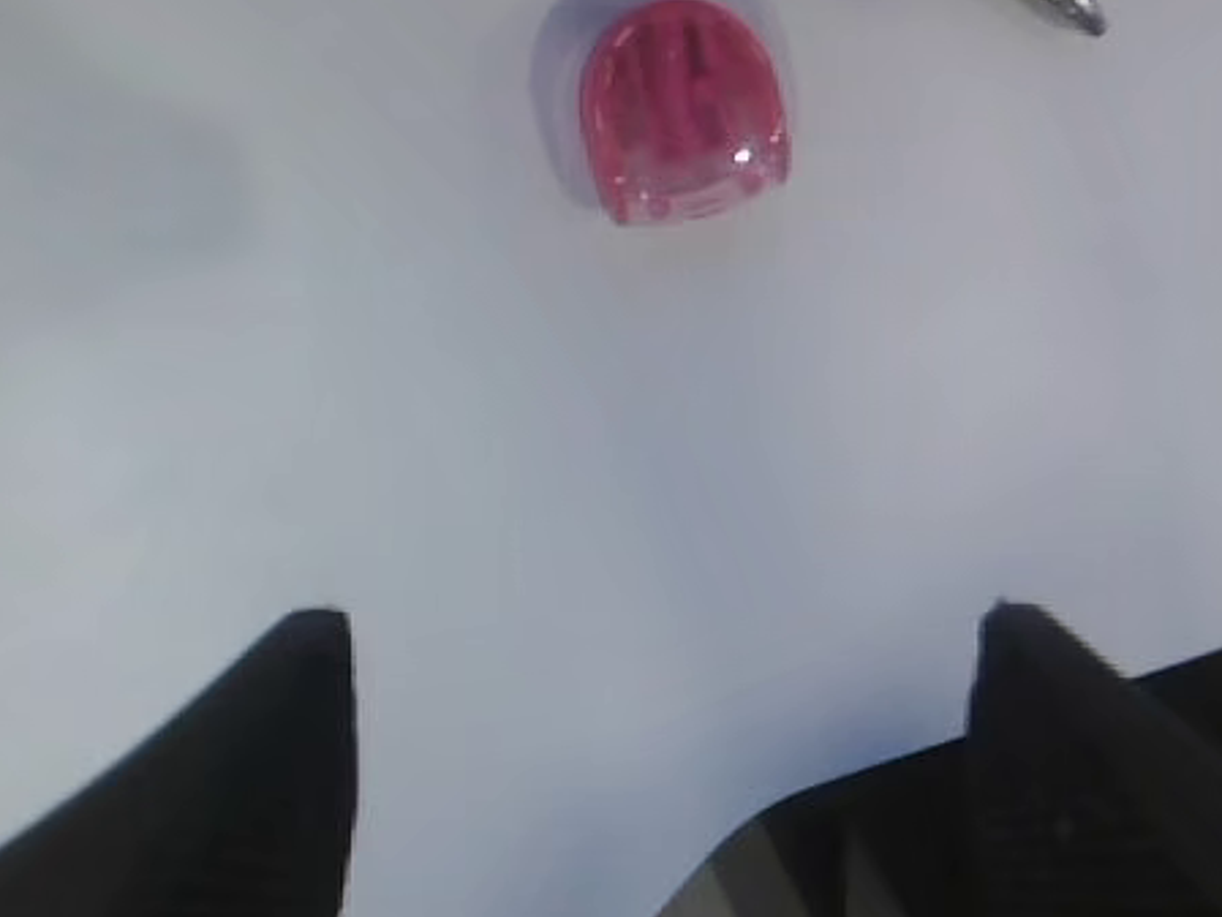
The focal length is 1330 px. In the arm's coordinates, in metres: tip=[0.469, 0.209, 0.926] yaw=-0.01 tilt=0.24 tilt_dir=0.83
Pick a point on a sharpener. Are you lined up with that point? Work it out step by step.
Sharpener: at (684, 107)
Going straight down, the gripper lands at: (536, 370)
Gap right in the image ≈ 0.026 m
Gap up in the image ≈ 0.052 m
Image right, in the arm's axes = (cos(yaw), sin(yaw)) = (cos(-0.01), sin(-0.01)) = (1.000, -0.010)
Image up, in the arm's axes = (-sin(yaw), cos(yaw)) = (0.010, 1.000)
Move = gap right · image right + gap up · image up = 0.026 · (1.000, -0.010) + 0.052 · (0.010, 1.000) = (0.027, 0.052) m
New position = tip + move = (0.469, 0.209) + (0.027, 0.052) = (0.496, 0.261) m
Distance to move = √(0.027² + 0.052²) = 0.059 m
Lined up (within 0.02 m)? 0.059 ≥ 0.02, so no
